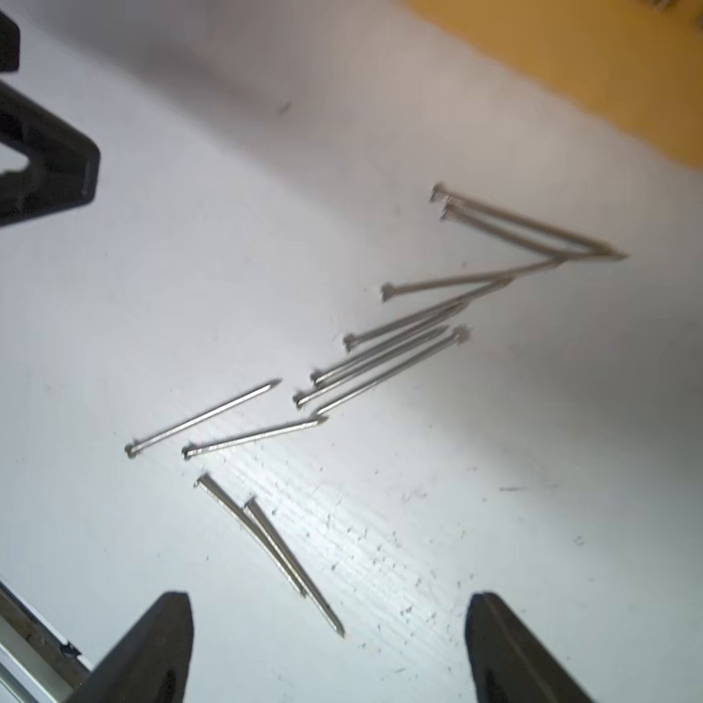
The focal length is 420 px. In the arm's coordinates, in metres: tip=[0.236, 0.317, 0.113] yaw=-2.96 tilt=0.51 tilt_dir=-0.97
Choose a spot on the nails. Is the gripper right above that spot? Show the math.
Nails: at (374, 362)
Where the gripper would land: (378, 491)
Offset right in the image ≈ -0.001 m
Offset up in the image ≈ 0.054 m
Image right, in the arm's axes = (cos(yaw), sin(yaw)) = (cos(-2.96), sin(-2.96)) = (-0.984, -0.181)
Image up, in the arm's axes = (-sin(yaw), cos(yaw)) = (0.181, -0.984)
Move = offset right × image right + offset up × image up = -0.001 × (-0.984, -0.181) + 0.054 × (0.181, -0.984) = (0.011, -0.053) m
Target = tip + move = (0.236, 0.317) + (0.011, -0.053) = (0.247, 0.264) m
Length of the move = √(0.011² + (-0.053)²) = 0.054 m
Lined up (within 0.02 m)? 0.054 ≥ 0.02, so no
